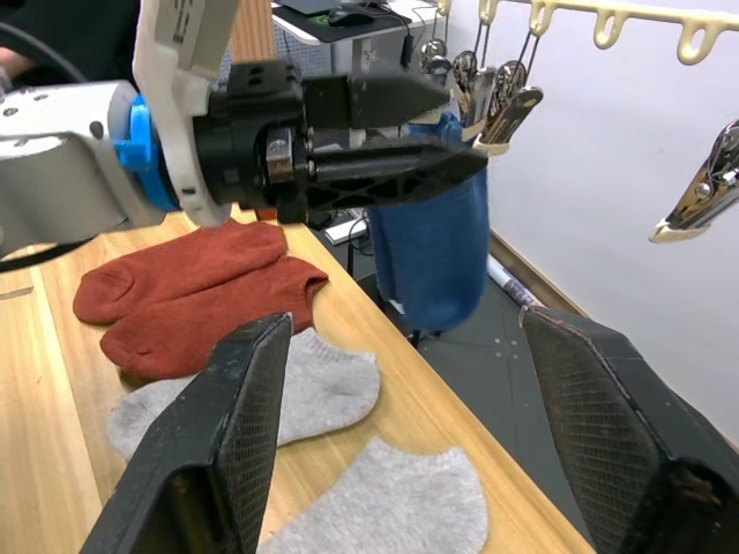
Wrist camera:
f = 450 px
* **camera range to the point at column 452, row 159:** 17.7 cm
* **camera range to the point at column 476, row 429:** 32.0 cm
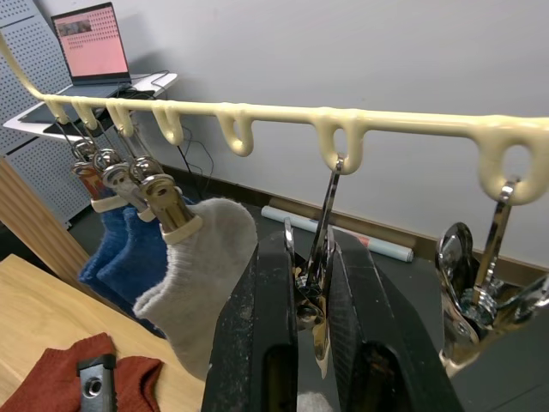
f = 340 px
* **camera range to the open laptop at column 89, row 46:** 111.2 cm
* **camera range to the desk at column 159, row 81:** 103.9 cm
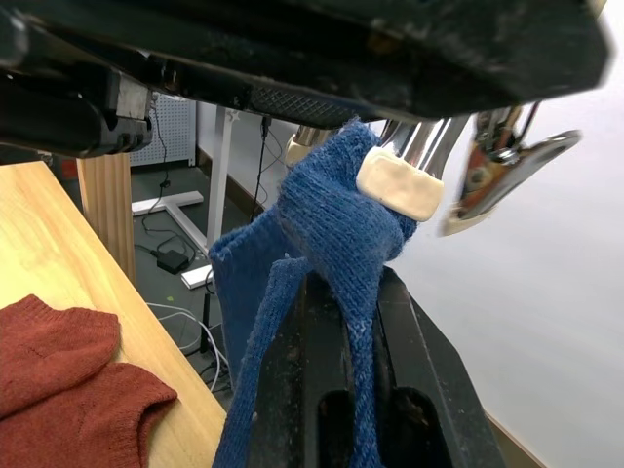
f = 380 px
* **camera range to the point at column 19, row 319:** 25.9 cm
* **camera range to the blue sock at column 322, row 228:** 7.5 cm
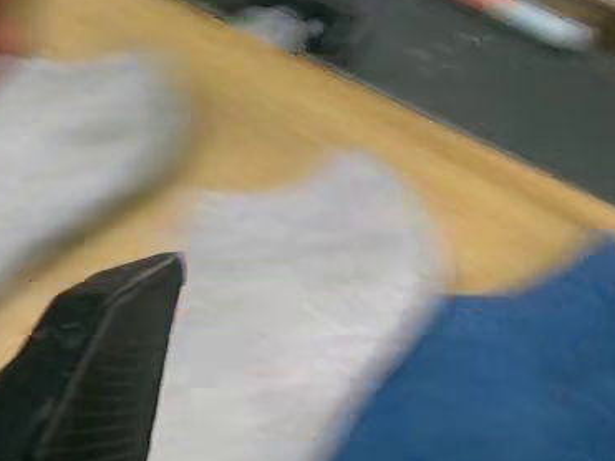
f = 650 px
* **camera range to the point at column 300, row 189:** 22.2 cm
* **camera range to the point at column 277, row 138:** 23.8 cm
